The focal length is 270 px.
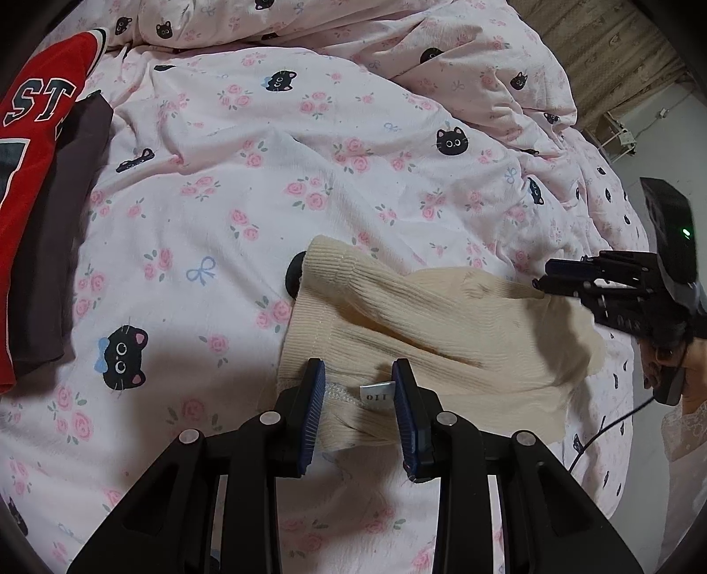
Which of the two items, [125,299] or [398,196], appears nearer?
[125,299]

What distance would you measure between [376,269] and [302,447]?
0.299 ft

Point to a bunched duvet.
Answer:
(464, 58)

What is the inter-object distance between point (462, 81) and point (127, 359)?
14.24 inches

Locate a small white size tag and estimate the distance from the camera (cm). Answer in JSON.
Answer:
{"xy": [377, 394], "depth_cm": 11.8}

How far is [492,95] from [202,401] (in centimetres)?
35.7

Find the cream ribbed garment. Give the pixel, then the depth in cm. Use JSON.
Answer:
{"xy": [442, 327], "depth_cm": 14.9}

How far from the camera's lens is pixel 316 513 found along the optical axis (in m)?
0.098

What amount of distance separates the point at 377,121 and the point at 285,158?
88 mm

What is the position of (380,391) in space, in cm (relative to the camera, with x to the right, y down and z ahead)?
(1.2, 4.3, 11.7)

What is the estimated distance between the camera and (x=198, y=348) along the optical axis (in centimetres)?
10.8

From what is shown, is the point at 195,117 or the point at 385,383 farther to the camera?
the point at 195,117

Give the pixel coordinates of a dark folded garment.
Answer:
[53, 247]

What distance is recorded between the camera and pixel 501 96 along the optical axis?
0.202 metres

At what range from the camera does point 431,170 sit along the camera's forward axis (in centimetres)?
20.7

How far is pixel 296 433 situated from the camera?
7.3cm

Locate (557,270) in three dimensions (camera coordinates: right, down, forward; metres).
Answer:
(0.193, -0.025, 0.203)

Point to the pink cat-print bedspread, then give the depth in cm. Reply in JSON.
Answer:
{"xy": [230, 186], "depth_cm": 14.6}

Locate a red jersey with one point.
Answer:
[31,133]

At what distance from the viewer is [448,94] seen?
231mm

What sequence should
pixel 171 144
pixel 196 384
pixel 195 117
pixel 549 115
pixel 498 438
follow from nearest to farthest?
pixel 498 438 < pixel 196 384 < pixel 171 144 < pixel 195 117 < pixel 549 115

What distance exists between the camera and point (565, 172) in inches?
10.55

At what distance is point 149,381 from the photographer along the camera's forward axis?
9.2 cm
